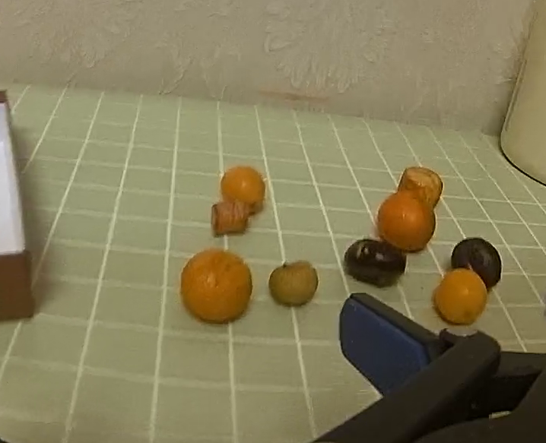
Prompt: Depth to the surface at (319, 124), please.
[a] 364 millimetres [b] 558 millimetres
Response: [b]

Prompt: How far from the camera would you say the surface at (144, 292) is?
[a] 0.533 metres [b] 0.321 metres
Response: [b]

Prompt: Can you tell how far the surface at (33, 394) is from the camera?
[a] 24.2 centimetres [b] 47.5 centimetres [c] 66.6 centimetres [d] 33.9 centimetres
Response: [a]

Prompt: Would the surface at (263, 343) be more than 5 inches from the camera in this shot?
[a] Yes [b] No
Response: [a]

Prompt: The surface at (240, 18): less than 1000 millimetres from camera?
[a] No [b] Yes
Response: [b]

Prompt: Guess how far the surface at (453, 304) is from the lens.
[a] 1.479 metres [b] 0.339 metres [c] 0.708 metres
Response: [b]

